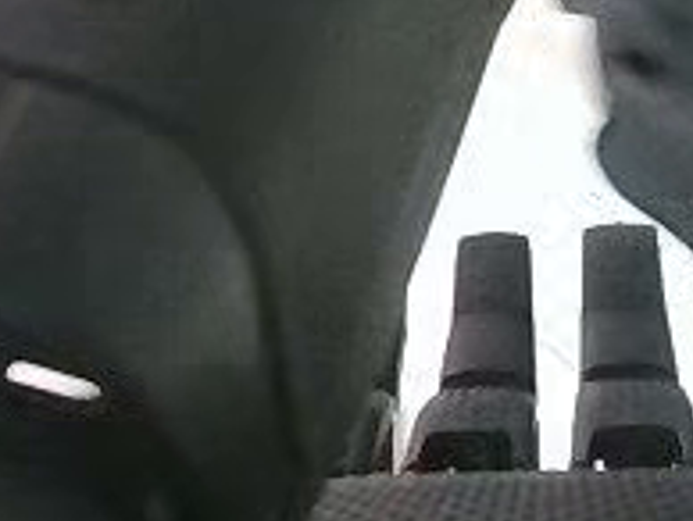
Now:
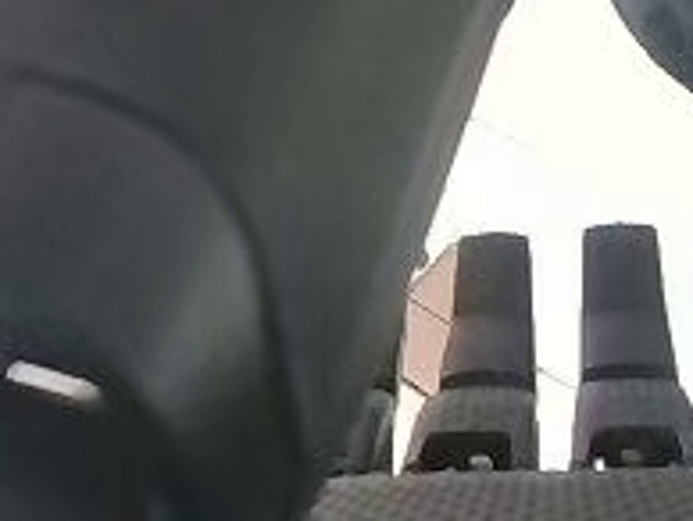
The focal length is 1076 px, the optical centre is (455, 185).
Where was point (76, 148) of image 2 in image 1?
on the gripper
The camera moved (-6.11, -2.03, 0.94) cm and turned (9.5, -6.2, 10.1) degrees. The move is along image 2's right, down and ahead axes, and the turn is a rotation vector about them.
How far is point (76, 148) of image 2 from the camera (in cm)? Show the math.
In image 1: it moves with the camera, so can't triangulate
Depth by eye ~ 4.2 cm
